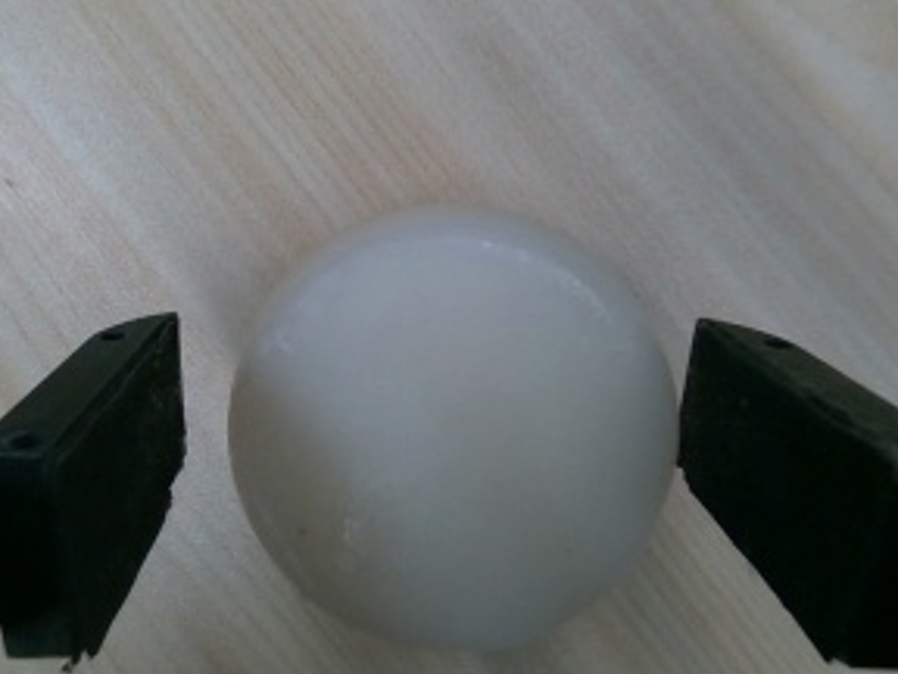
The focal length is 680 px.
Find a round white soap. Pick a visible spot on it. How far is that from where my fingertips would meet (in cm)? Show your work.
Where the fingertips would meet: pixel (417, 341), depth: about 11.2 cm
Round white soap: pixel (453, 425), depth: about 9.3 cm
Ahead = object depth - fingertip depth = 9.3 - 11.2 = -1.9 cm
Right of the fingertips: about 0.4 cm
Down from the fingertips: about 1.0 cm
Distance = sqrt(ahead^2 + right^2 + down^2) = sqrt((-1.9)^2 + 0.4^2 + 1.0^2) = 2.2 cm
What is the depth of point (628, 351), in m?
0.094
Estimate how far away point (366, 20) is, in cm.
12.3
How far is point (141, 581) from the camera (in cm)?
13.2
